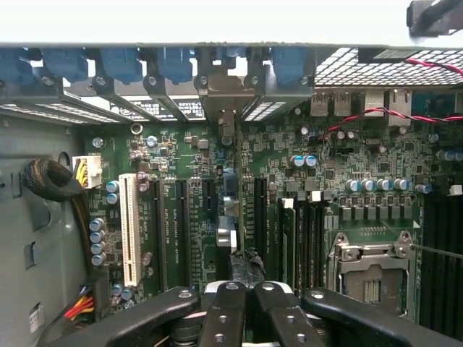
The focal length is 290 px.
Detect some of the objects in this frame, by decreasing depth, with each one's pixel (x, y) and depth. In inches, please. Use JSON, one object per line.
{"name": "black memory slot", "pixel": [450, 285], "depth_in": 9.5}
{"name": "black memory slot", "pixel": [428, 230], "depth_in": 9.3}
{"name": "black memory slot", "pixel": [440, 222], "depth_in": 9.3}
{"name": "green computer motherboard", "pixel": [340, 209], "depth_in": 9.1}
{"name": "black memory slot", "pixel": [305, 256], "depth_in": 9.1}
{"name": "black PCIe slot", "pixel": [260, 236], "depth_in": 9.0}
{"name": "blue cylindrical capacitor", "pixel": [117, 288], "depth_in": 8.7}
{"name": "blue cylindrical capacitor", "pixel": [310, 160], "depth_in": 8.7}
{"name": "black PCIe slot", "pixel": [209, 189], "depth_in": 8.7}
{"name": "black PCIe slot", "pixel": [181, 185], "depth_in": 8.6}
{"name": "black PCIe slot", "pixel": [156, 189], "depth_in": 8.5}
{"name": "blue cylindrical capacitor", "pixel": [112, 186], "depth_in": 8.5}
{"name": "white PCI slot", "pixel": [129, 205], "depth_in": 8.3}
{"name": "white power connector", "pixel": [92, 175], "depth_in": 8.0}
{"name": "blue plastic latch", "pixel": [288, 62], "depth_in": 4.1}
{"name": "blue plastic latch", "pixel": [174, 64], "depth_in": 4.0}
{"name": "blue plastic latch", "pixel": [124, 65], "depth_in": 4.0}
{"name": "blue plastic latch", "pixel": [71, 64], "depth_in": 4.0}

